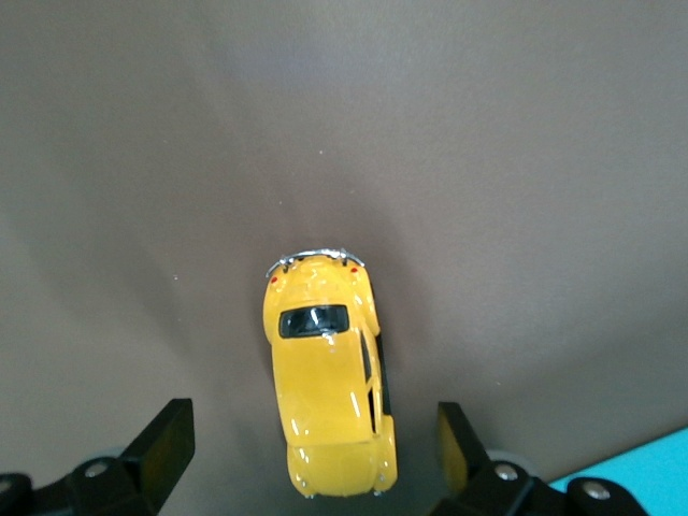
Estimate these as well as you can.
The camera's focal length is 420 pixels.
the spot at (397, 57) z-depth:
6.4 inches
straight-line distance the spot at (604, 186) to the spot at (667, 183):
1.0 inches
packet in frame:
N
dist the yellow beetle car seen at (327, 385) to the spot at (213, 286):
2.7 inches
